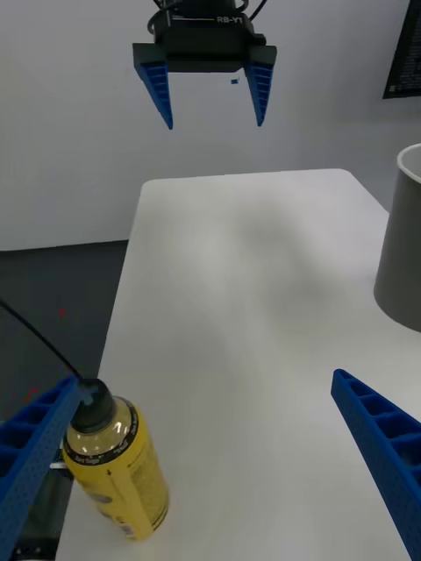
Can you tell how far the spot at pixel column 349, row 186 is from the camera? About 0.9 m
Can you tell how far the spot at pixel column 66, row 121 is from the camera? About 1.6 m
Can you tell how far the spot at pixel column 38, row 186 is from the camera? About 1.8 m
